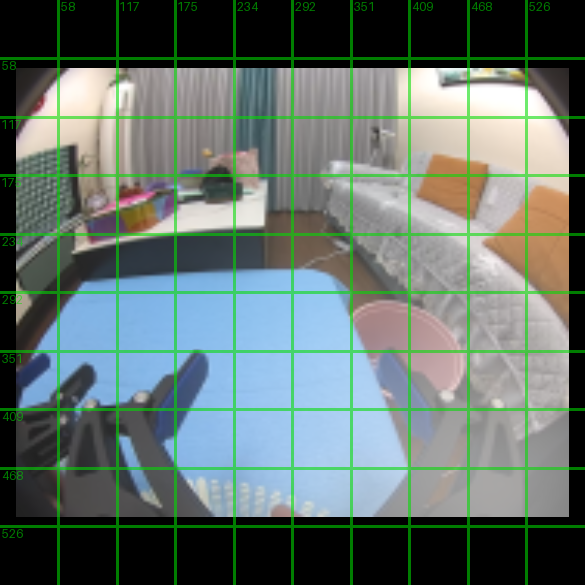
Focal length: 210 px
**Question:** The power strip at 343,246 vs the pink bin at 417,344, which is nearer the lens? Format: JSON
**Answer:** {"value": "pink bin"}

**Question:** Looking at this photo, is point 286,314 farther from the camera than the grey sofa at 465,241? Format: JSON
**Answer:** {"value": false}

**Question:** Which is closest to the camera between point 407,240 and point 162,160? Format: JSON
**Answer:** {"value": "point 407,240"}

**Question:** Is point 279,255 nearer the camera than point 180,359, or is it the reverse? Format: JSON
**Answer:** {"value": "point 180,359"}

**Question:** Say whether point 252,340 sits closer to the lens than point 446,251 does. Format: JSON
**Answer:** {"value": true}

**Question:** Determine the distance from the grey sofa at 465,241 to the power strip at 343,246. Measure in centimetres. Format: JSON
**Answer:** {"value_cm": 89.8}

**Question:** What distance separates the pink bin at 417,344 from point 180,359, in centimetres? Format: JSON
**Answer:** {"value_cm": 47.6}

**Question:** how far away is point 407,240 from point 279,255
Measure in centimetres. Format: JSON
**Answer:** {"value_cm": 76.6}

